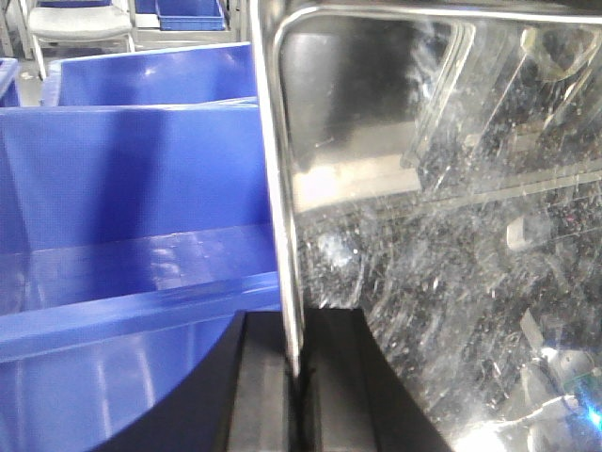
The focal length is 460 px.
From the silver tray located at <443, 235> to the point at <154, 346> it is 189mm.
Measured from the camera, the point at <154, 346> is 281mm away.
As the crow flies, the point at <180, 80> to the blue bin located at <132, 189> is 334mm.
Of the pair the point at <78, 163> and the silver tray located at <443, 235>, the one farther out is the point at <78, 163>.
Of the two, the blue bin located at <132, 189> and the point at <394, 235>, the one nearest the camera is the point at <394, 235>.
